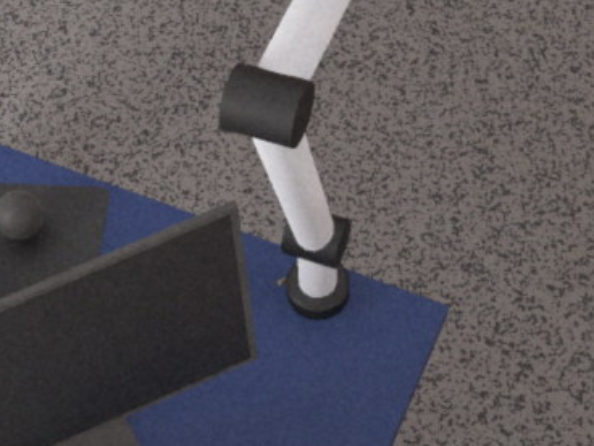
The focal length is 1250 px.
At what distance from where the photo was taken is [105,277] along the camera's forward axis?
116.5 cm

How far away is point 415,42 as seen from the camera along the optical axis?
2.786 m

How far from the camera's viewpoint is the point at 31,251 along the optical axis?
168.3 cm

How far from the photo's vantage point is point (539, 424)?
232.2 centimetres

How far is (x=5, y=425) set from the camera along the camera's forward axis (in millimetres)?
1313

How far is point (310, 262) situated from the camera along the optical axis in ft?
4.988

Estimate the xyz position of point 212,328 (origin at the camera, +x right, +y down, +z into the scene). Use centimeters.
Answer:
(-9.2, 11.5, 134.9)

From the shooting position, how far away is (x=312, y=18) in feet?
3.750

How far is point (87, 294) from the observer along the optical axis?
1.176m

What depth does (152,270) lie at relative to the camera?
1.195 metres
